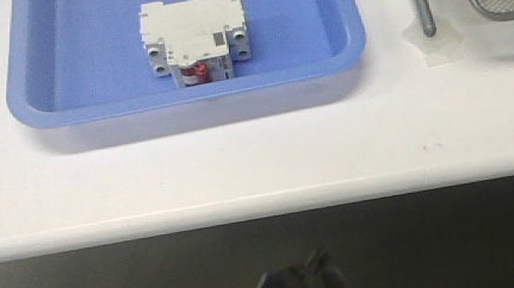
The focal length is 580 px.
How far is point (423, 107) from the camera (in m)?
0.427
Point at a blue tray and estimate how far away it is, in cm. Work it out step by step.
Position in the image: (79, 67)
Opposite edges: (12, 21), (360, 21)
Span in pixels = 360 - 12 = 348 px
Actual span ≈ 26.6 cm
Depth = focal length * actual span / span in pixels = 580 * 26.6 / 348 = 44.3 cm
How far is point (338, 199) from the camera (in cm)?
39.8
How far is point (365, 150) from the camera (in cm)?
41.1
